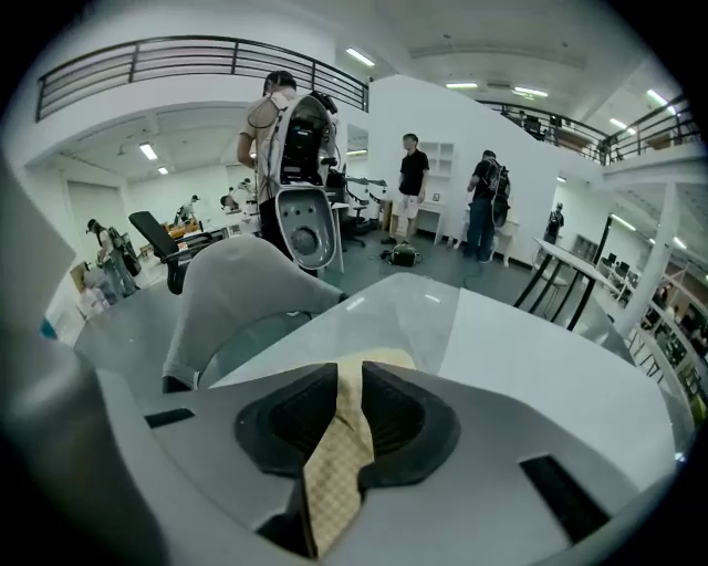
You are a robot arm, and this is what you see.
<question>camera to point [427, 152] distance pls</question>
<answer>265cm</answer>
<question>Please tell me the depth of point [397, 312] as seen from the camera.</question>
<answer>27cm</answer>
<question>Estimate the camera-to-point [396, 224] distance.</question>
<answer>282cm</answer>
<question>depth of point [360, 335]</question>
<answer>23cm</answer>
